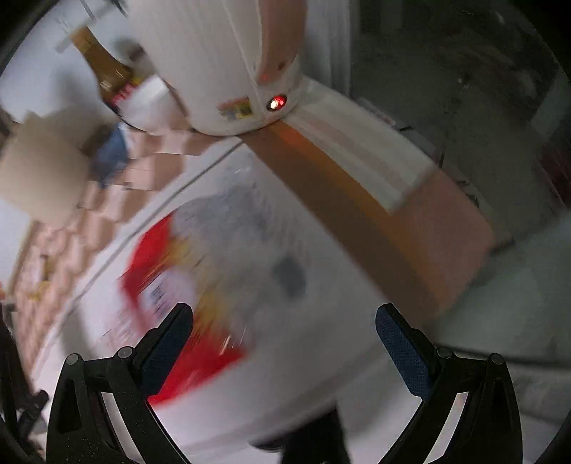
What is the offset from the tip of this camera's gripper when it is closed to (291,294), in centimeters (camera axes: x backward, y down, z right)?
(-3.1, 0.2, 0.3)

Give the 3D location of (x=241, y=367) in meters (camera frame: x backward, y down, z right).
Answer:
(-0.149, 0.097, -0.033)

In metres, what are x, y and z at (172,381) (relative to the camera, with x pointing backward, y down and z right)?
(-0.153, 0.127, -0.103)

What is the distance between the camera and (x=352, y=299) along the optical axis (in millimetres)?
153

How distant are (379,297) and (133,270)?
0.23 metres

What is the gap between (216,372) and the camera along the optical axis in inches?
5.93

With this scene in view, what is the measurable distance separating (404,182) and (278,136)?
0.14m

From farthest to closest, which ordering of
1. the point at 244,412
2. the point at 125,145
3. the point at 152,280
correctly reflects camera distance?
the point at 125,145 > the point at 152,280 > the point at 244,412

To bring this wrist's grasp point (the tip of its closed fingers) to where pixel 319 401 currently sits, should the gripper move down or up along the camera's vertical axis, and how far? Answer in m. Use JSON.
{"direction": "down", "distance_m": 0.082}

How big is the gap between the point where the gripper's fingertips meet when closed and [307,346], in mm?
46

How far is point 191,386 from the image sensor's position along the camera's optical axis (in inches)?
5.87

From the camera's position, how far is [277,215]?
179 millimetres

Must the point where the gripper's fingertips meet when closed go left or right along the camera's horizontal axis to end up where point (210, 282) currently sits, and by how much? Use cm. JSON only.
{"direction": "left", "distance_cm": 6.3}

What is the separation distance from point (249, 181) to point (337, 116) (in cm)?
12.8

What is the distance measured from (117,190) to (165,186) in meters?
0.10

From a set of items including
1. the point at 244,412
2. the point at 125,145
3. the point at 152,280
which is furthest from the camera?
the point at 125,145

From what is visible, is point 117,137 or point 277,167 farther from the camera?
point 117,137

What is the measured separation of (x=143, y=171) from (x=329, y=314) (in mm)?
268

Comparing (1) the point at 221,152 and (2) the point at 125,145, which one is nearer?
(1) the point at 221,152

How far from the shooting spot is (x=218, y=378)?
149 mm

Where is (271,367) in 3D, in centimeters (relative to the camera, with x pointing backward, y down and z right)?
(-14.6, 9.3, -1.0)

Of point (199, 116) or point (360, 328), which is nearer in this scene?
point (360, 328)

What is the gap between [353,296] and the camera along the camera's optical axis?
15.4cm

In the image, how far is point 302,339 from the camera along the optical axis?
0.490 feet

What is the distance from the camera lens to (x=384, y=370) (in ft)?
0.45

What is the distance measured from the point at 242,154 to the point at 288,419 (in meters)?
0.24

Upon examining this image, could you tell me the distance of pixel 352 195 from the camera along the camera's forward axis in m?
0.19
